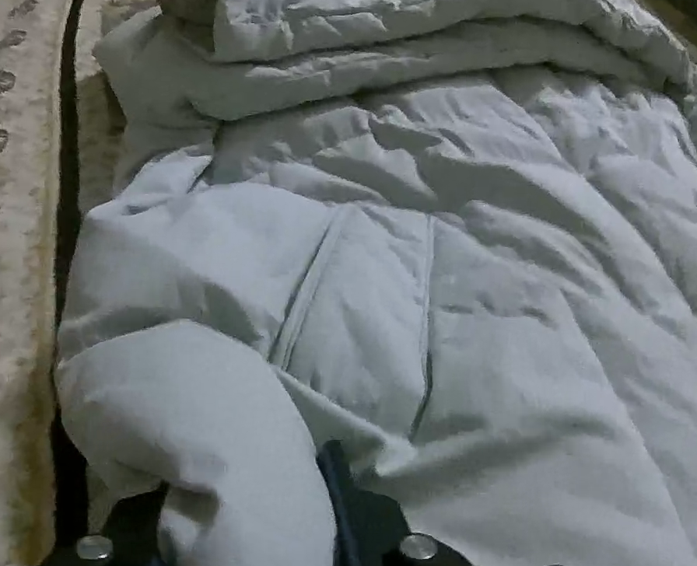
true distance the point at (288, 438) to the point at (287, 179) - 17 cm
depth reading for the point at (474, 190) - 23 cm
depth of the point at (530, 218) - 21 cm
